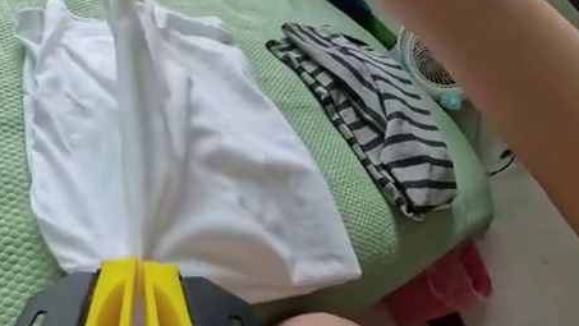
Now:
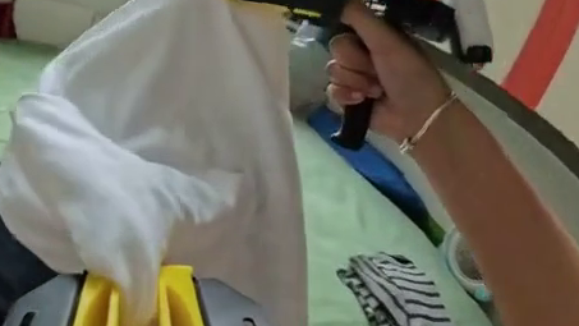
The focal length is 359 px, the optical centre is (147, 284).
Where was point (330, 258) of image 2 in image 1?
[255, 31]
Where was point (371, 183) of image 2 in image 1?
out of view
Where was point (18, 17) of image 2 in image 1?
out of view
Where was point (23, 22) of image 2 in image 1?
out of view
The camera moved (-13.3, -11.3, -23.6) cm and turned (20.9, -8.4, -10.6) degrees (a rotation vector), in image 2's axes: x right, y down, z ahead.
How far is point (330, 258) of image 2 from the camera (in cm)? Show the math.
Match in image 1: (255, 31)
Lens distortion: too large to triangulate
Estimated depth ~ 79.4 cm
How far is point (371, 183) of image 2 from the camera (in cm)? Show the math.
Match in image 1: out of view, so can't triangulate
Estimated depth ~ 132.7 cm
